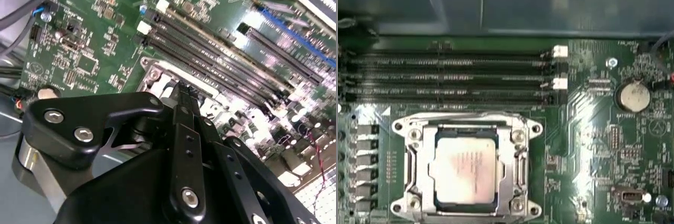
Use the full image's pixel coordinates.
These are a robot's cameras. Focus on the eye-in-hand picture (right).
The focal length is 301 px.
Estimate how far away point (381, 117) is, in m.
0.206
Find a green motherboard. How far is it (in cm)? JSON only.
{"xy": [605, 163], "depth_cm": 20.5}
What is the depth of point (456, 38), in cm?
20.7
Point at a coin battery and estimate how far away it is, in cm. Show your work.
Pixel: (632, 95)
Edges: (617, 96), (650, 96)
Size in the image = 650 − 617 = 33 px
True size ≈ 2.2 cm
Distance = focal length × true size ÷ size in the image = 301 × 2.2 ÷ 33 = 20.1 cm
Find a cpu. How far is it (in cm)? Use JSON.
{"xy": [465, 173], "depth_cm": 19.7}
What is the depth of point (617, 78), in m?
0.206
